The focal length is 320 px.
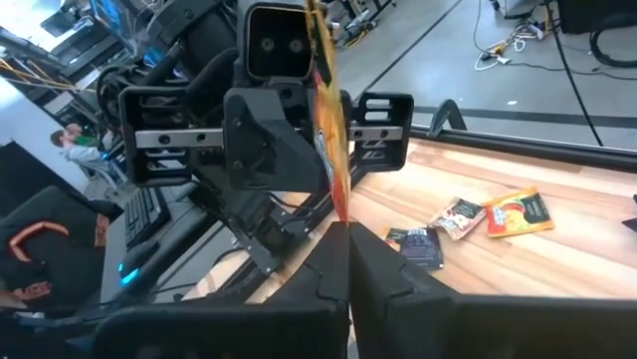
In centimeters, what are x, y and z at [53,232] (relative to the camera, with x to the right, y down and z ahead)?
(-139.7, 27.3, 170.2)

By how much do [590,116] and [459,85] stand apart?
0.990m

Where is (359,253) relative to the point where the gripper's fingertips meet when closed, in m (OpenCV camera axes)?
(0.001, 0.000, -0.027)

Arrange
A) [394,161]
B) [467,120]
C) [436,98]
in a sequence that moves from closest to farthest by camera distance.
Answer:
[394,161]
[467,120]
[436,98]

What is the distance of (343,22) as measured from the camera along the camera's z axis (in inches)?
200.46

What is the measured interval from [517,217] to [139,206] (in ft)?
3.628

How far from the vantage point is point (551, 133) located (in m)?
1.613

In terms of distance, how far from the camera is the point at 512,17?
8.664 ft

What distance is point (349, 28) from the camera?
4.810 metres

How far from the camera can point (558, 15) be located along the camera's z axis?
2.007 metres

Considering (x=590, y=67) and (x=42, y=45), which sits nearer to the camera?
(x=590, y=67)

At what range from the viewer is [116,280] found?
84.6 centimetres

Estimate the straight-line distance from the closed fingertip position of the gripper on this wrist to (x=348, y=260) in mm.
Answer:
29

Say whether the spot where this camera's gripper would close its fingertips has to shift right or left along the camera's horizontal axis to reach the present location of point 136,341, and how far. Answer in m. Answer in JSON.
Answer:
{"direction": "left", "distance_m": 0.030}

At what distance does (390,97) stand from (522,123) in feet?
6.314

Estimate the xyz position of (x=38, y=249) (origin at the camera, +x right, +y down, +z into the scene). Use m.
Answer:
(-1.447, 0.356, 1.668)

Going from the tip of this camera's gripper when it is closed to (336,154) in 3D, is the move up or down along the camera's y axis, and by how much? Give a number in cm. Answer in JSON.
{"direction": "up", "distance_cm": 2.8}

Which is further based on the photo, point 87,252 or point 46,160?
point 46,160

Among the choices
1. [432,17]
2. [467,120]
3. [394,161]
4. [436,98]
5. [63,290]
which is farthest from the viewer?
[432,17]

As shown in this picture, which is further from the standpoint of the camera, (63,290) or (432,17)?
(432,17)

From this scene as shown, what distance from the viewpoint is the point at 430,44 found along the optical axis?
319.8 cm

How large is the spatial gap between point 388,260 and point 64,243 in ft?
7.088

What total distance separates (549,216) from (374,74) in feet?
10.702

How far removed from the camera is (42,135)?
4217 millimetres

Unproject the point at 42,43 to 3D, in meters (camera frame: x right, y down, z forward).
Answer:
(-3.551, -1.794, 4.158)

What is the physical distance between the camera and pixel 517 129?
5.780 ft

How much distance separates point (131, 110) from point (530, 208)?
479 millimetres
